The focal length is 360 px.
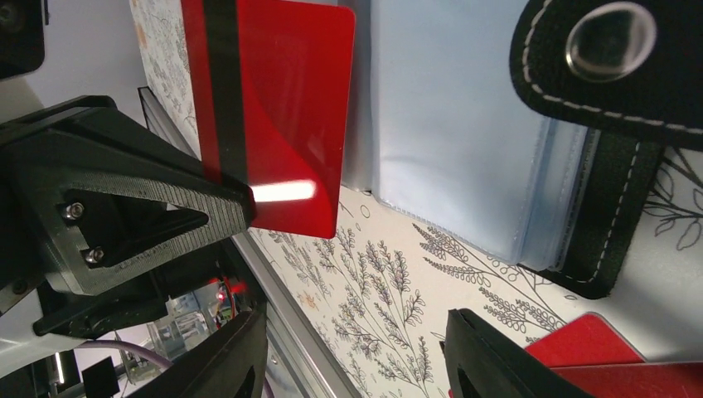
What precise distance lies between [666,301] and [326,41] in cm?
10.8

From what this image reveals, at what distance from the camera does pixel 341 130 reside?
0.393 ft

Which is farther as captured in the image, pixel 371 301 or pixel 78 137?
pixel 371 301

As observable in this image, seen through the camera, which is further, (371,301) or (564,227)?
(371,301)

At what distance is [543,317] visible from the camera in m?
0.105

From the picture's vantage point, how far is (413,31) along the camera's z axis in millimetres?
98

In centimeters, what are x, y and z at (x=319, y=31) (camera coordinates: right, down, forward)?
(-1.0, -5.0, 10.5)

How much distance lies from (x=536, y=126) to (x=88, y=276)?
169 mm

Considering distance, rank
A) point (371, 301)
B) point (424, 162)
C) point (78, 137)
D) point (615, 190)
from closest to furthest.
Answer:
point (615, 190) < point (424, 162) < point (78, 137) < point (371, 301)

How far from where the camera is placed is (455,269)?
12.8 cm

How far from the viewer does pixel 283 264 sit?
270 millimetres

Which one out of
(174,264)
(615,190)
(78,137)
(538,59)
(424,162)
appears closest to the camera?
(538,59)

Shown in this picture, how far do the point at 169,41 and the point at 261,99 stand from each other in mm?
280

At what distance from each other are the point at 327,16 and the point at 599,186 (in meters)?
0.084

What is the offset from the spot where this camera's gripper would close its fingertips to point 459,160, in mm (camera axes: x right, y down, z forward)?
(28, -46, 3)

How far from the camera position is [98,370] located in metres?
3.004

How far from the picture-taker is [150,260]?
0.479 ft

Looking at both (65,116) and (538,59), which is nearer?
(538,59)

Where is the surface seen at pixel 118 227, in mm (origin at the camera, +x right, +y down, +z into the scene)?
(-100, 11, 150)

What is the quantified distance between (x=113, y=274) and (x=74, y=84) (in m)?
0.475

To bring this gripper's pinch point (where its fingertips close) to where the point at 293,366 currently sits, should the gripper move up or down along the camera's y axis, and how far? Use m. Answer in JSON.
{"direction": "down", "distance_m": 0.115}

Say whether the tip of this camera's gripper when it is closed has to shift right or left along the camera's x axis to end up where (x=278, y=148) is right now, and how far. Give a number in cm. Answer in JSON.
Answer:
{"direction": "left", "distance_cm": 2.9}

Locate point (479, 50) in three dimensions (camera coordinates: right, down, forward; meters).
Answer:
(0.030, -0.036, 0.085)

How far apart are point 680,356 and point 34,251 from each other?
0.208m

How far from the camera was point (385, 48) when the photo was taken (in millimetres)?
107

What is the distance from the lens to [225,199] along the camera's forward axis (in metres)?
0.135

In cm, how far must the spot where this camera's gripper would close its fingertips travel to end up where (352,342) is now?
13.1
